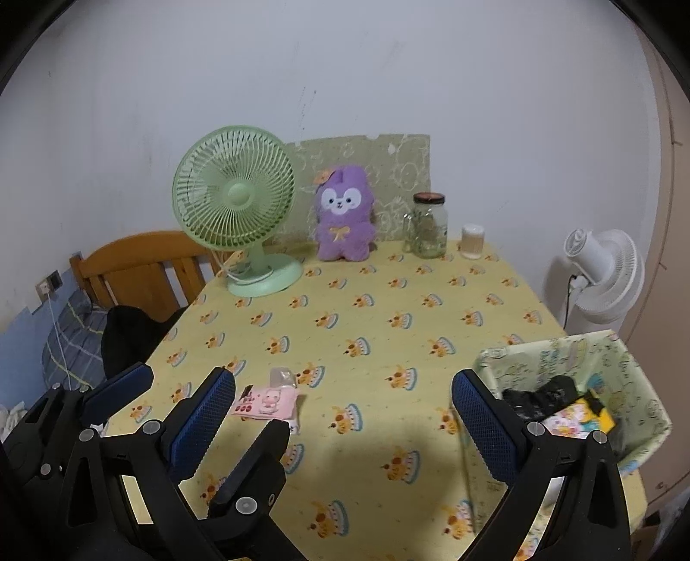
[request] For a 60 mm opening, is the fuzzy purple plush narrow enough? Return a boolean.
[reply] False
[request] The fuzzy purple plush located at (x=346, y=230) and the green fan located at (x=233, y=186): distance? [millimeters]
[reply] 271 mm
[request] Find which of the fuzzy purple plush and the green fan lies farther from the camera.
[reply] The fuzzy purple plush
